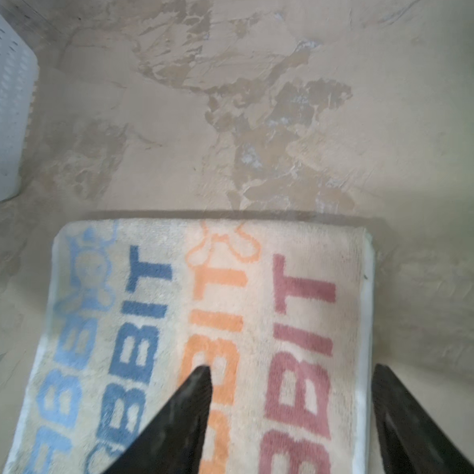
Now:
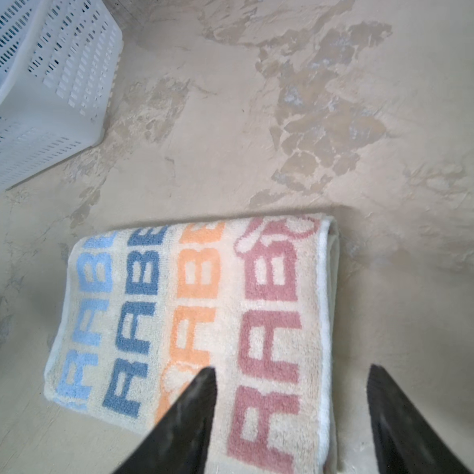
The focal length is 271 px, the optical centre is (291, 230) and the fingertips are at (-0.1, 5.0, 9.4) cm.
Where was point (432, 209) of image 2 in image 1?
[408, 298]
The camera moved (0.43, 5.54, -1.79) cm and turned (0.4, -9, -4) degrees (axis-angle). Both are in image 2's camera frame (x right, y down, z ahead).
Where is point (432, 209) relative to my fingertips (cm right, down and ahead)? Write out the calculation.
In image 1: (408, 298)
Lens distortion: small
Without the rotation = (408, 298) rotated by (-0.4, 9, 4) degrees = (457, 316)
Shift in y = 316 - 209 = 107 px
Pixels from centre = 316 - 230 = 86 px
Depth = (focal length · move down - pixels from centre · move ahead) / shift = (271 · 5.54 - 86 · (-1.79)) / 107 = (1501.34 - (-153.94)) / 107 = 1655.28 / 107 = 15.5 cm
Right of the camera = (x - centre x) · depth / focal length = (432 - 291) · 15.5 / 271 = 8.1 cm
Down from the camera = (y - centre y) · depth / focal length = (209 - 230) · 15.5 / 271 = -1.2 cm
From the fingertips = (right, down, depth) - fingertips = (8.1, -1.2, 15.5) - (-0.1, 5.0, 9.4) = (8.2, -6.2, 6.1) cm
Between the fingers? no
